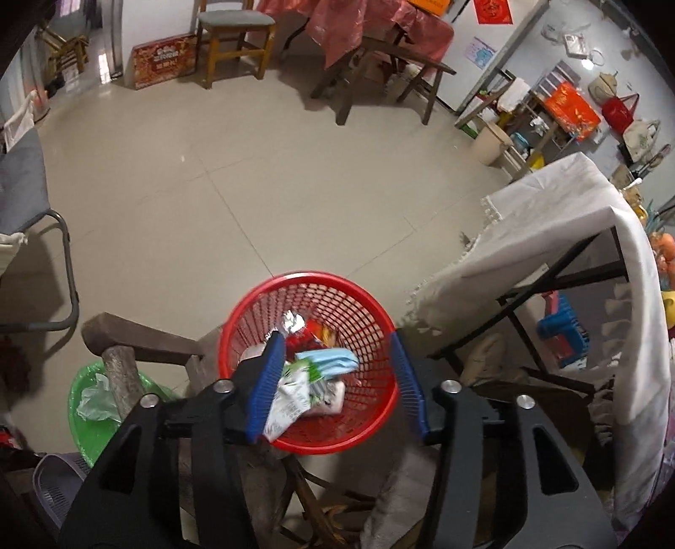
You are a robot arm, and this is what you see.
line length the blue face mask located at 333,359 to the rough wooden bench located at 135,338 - 22.1 cm
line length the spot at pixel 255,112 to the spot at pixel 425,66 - 122.6 cm
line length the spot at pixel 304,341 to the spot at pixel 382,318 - 10.0 cm
